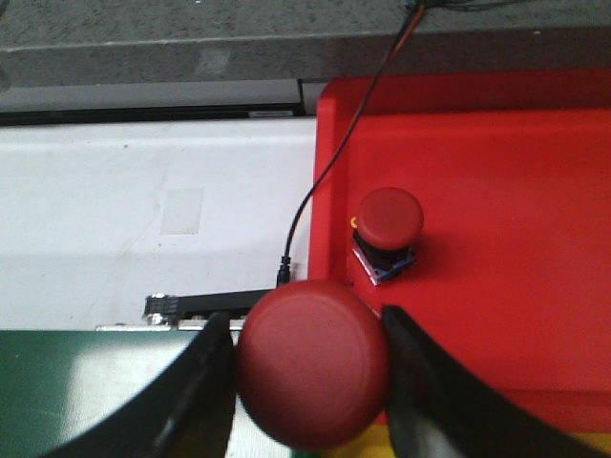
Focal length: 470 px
Between the spot at (369, 338) and the spot at (237, 124), which is at greater depth?
the spot at (237, 124)
Between the spot at (80, 260) and the spot at (534, 405), which is at greater depth?
the spot at (80, 260)
Between the spot at (389, 295) and the spot at (170, 215), which is at greater depth?
the spot at (170, 215)
Estimate how far from the lens the spot at (111, 38) is. No need to be exact.
33 centimeters
Please determine how far apart the spot at (111, 38) and the spot at (237, 124) are. No need to be exact.
12 centimeters
